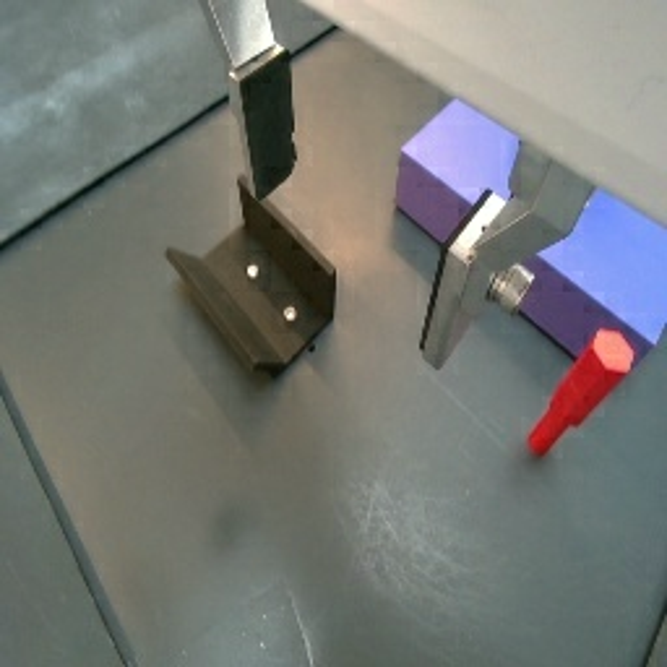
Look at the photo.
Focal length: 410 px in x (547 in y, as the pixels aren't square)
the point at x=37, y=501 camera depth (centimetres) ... 28
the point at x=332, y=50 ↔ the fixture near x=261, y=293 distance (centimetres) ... 32
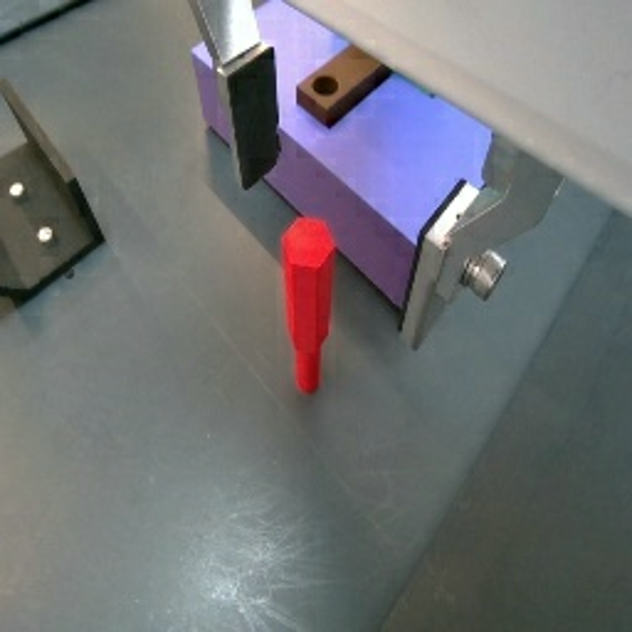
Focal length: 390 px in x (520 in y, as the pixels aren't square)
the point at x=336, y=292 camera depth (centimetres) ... 28
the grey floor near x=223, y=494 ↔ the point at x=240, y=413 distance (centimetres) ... 4
